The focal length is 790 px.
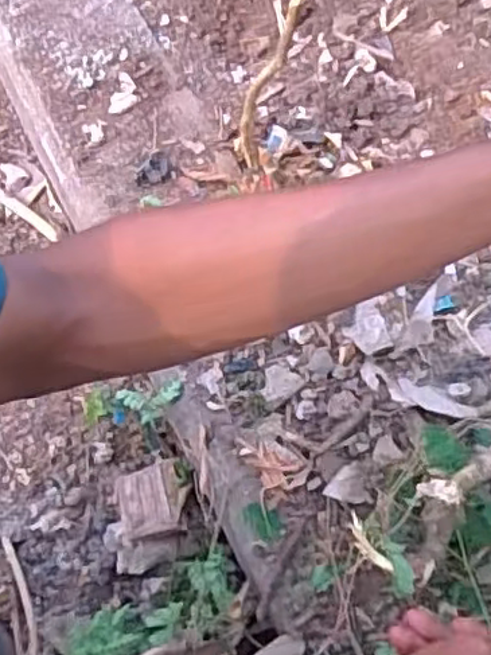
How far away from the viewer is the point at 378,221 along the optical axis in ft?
1.115

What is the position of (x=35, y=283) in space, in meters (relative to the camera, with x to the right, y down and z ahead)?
(-0.095, -0.020, 0.351)

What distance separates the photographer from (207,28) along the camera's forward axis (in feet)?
2.600

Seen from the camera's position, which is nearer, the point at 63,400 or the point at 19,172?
the point at 63,400

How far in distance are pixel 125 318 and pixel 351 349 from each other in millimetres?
280

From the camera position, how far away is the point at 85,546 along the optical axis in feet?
2.239

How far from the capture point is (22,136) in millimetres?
845

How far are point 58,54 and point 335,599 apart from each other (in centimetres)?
54.2

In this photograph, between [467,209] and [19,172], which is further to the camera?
[19,172]

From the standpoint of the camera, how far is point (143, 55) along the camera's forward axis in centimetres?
75.0

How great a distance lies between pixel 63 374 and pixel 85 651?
1.053ft

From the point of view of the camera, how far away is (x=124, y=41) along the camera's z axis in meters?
0.758

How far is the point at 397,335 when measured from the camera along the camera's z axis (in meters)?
0.599

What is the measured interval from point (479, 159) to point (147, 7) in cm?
55.9

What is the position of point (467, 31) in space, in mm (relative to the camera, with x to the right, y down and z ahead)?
(221, -296, 775)

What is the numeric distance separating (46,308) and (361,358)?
12.26 inches

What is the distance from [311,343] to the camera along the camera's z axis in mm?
618

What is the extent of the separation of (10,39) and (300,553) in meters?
0.556

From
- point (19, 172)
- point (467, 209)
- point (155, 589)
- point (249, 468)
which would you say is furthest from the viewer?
point (19, 172)

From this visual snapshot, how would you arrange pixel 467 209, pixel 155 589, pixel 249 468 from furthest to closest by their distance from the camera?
1. pixel 155 589
2. pixel 249 468
3. pixel 467 209

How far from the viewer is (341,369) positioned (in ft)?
1.995

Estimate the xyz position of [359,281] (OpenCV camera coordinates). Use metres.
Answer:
(0.050, -0.021, 0.354)

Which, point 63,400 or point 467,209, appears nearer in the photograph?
point 467,209
